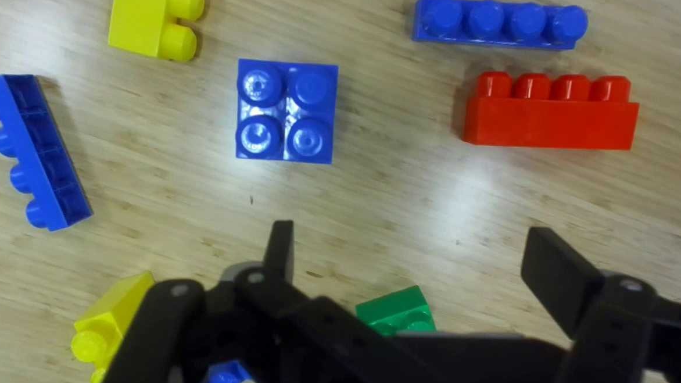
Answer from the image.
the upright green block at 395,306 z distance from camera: 38.5 cm.
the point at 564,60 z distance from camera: 36.4 cm.
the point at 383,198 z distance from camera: 38.9 cm.
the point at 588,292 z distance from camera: 12.6 cm.
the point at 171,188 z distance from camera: 38.0 cm.
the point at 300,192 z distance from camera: 38.5 cm.
